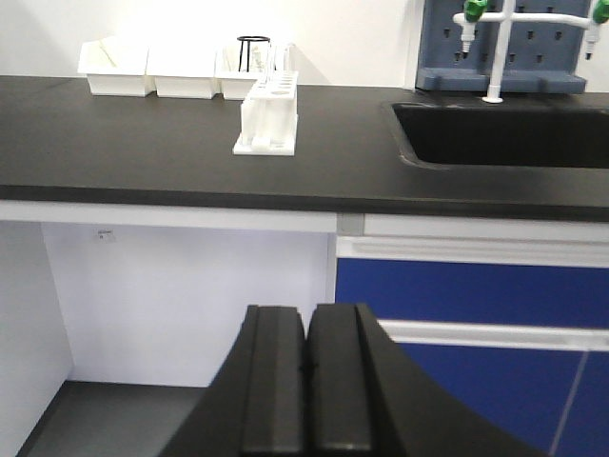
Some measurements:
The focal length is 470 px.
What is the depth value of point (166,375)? 124.5 centimetres.
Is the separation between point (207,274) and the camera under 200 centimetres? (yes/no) Yes.
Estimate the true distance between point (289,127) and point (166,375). 81.2 centimetres.
